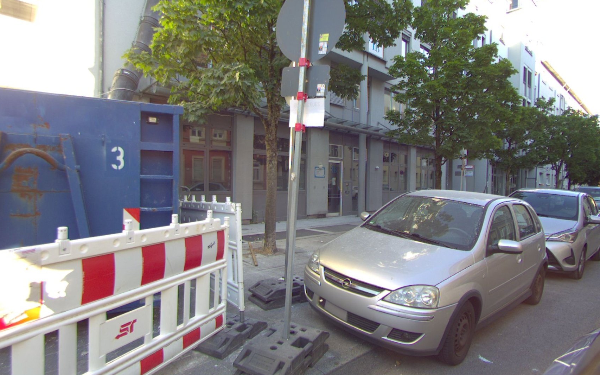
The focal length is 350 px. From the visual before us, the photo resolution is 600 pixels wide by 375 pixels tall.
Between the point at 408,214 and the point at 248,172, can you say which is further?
the point at 248,172

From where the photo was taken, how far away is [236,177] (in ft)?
36.2

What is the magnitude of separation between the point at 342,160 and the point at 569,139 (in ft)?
64.4

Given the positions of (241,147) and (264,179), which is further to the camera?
(264,179)

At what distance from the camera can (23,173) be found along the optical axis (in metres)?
2.78

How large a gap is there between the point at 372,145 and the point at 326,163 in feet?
11.1

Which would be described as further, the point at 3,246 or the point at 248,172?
the point at 248,172

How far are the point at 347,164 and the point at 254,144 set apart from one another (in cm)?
514

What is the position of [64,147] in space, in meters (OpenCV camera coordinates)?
(-1.94, -0.31, 2.80)

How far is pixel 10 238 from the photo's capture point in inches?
109

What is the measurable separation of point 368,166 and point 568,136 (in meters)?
19.7

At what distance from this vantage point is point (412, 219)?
4084 millimetres

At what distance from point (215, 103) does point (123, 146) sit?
3.09m

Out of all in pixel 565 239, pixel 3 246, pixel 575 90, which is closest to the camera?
pixel 3 246

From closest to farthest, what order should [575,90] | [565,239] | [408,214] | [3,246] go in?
[3,246]
[408,214]
[565,239]
[575,90]

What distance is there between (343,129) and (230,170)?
5566mm

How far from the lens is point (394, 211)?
433 cm

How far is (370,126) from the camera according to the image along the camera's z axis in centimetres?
1633

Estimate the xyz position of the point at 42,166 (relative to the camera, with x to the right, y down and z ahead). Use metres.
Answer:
(-2.16, -0.17, 2.83)

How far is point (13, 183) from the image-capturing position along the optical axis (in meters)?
2.77

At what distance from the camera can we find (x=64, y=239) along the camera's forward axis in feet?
9.64

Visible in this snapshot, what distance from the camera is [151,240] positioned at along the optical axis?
23.3ft

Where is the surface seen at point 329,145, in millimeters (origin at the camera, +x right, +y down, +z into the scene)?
(1445, -1983, 17355)
